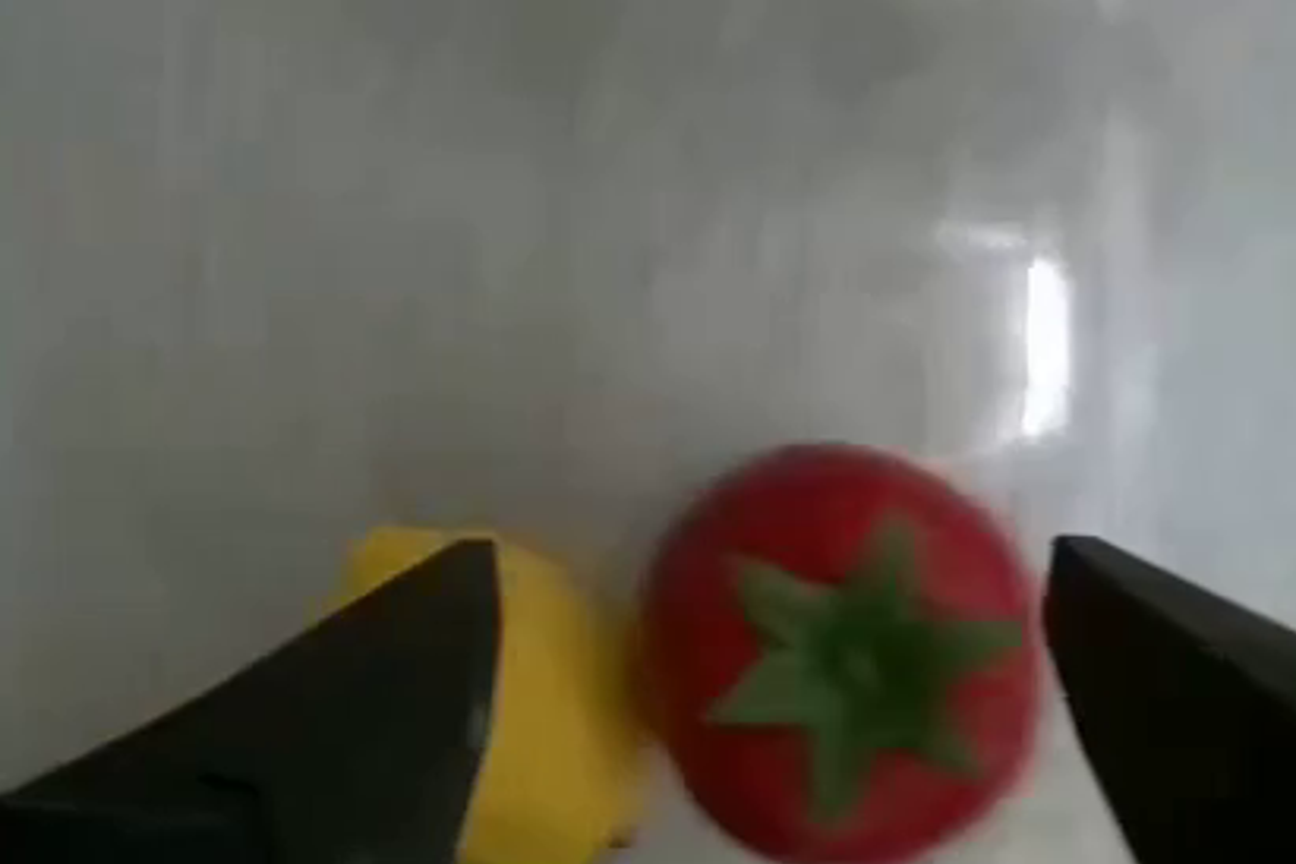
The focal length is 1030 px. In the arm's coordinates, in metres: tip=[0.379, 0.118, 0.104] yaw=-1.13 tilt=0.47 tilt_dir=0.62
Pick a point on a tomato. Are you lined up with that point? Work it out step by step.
Tomato: at (843, 663)
Spot straight below the gripper: (776, 572)
Gap right in the image ≈ 0.009 m
Gap up in the image ≈ -0.012 m
Image right, in the arm's axes = (cos(yaw), sin(yaw)) = (cos(-1.13), sin(-1.13)) = (0.427, -0.904)
Image up, in the arm's axes = (-sin(yaw), cos(yaw)) = (0.904, 0.427)
Move = gap right * image right + gap up * image up = 0.009 * (0.427, -0.904) + (-0.012) * (0.904, 0.427) = (-0.007, -0.013) m
New position = tip + move = (0.379, 0.118) + (-0.007, -0.013) = (0.372, 0.105) m
Distance to move = sqrt((-0.007)^2 + (-0.013)^2) = 0.015 m
Lined up (within 0.02 m)? 0.015 < 0.02, so yes
